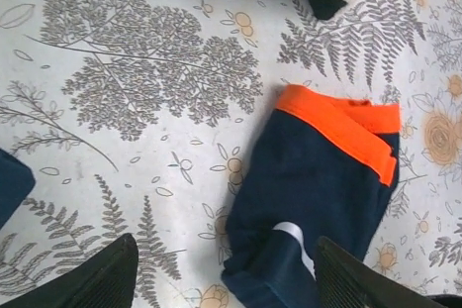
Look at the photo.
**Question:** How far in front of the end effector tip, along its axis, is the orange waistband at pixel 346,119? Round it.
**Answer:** About 12 cm.

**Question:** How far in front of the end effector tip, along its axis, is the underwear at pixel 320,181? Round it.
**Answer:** About 9 cm.

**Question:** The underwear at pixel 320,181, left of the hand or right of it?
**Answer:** Right.

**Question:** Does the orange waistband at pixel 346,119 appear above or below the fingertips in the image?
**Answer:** Above.

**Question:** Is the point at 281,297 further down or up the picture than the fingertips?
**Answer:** Down.

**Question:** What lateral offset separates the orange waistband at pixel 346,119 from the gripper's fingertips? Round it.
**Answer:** Right by 7 cm.

